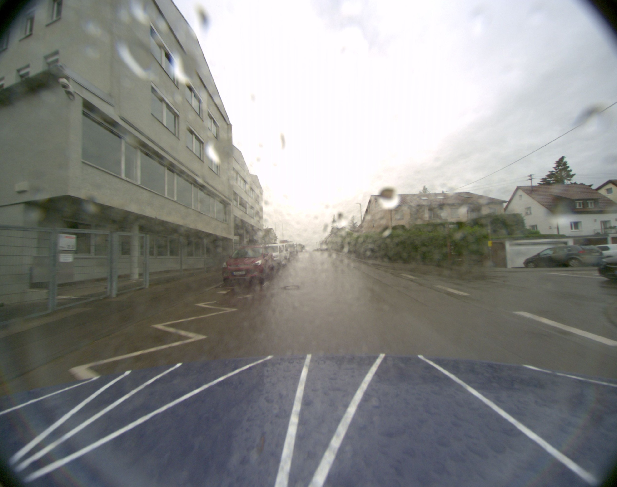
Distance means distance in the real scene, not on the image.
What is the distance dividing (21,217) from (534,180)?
49.7m

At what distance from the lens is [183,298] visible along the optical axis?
24.0 ft

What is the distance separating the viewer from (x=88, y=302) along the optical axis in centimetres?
669

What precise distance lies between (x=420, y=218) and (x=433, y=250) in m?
17.3

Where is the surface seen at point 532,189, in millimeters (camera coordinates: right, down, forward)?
(33096, -8401, 32243)

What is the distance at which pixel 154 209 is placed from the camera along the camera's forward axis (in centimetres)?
1136

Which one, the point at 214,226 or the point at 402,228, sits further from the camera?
the point at 402,228

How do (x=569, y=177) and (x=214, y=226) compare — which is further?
(x=569, y=177)

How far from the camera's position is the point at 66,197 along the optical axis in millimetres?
6855

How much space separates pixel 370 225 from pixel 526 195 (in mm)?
22600

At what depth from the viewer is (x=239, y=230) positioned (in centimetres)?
4619

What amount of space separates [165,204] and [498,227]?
2767cm

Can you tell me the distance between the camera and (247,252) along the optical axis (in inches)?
416

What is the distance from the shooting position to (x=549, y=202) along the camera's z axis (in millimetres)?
30043

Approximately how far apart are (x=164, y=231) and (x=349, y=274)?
39.7 ft

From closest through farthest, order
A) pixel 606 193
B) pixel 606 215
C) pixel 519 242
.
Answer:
pixel 519 242, pixel 606 215, pixel 606 193

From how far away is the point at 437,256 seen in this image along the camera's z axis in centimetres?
1396

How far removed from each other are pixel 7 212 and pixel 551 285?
1933 cm

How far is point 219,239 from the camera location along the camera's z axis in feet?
67.9

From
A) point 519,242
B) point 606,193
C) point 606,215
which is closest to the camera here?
point 519,242

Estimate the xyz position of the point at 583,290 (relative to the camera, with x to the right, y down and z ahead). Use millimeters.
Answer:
(8602, 1406, 6812)

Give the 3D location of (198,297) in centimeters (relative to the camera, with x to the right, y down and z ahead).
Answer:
(-386, 181, 754)

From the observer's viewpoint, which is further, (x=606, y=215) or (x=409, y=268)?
(x=606, y=215)
